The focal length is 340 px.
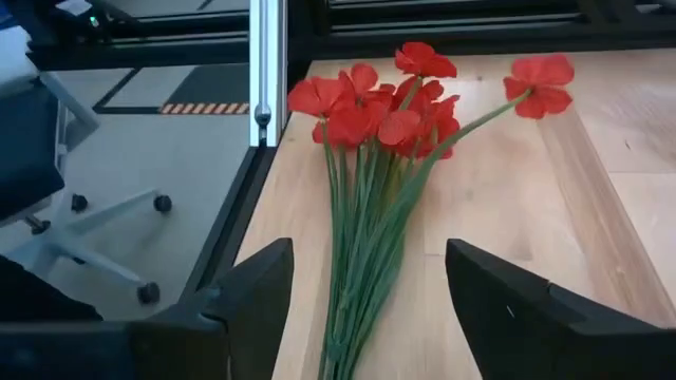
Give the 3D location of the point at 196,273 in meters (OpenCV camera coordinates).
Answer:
(-0.067, 0.039, 0.161)

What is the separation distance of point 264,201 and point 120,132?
186.9 cm

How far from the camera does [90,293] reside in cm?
109.7

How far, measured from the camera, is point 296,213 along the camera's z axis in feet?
0.582

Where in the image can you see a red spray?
(386, 106)

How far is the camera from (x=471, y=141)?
0.653 ft

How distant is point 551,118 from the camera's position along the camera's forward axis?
8.07 inches

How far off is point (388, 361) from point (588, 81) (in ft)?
0.738

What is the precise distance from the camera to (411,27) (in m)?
0.269

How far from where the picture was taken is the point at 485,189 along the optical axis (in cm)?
17.4

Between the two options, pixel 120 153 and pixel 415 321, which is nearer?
pixel 415 321

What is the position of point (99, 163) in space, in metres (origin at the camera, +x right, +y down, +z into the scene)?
(-1.098, -0.130, 1.551)

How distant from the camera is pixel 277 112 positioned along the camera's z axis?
0.220 meters

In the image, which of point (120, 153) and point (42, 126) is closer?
point (42, 126)

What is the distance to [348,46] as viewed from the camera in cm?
27.4

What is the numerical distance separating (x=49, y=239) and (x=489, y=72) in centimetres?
141.5

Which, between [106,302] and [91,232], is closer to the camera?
[106,302]

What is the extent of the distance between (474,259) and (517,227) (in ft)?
0.278
